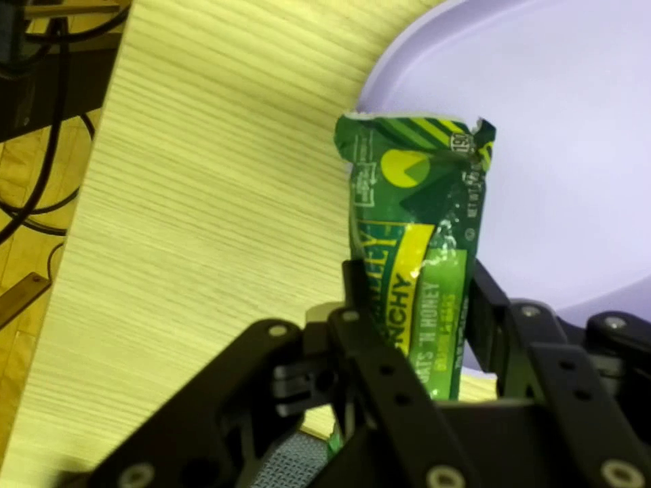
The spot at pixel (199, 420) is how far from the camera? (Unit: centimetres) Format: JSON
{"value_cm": 9.0}
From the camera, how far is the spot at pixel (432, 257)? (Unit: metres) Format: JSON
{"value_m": 0.143}
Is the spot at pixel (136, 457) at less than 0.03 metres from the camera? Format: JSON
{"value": false}
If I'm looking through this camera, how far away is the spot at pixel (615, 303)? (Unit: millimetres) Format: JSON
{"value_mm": 263}
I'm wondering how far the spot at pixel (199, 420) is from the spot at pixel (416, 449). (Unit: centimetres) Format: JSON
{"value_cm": 4.0}
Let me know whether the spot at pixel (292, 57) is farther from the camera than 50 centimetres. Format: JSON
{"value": false}
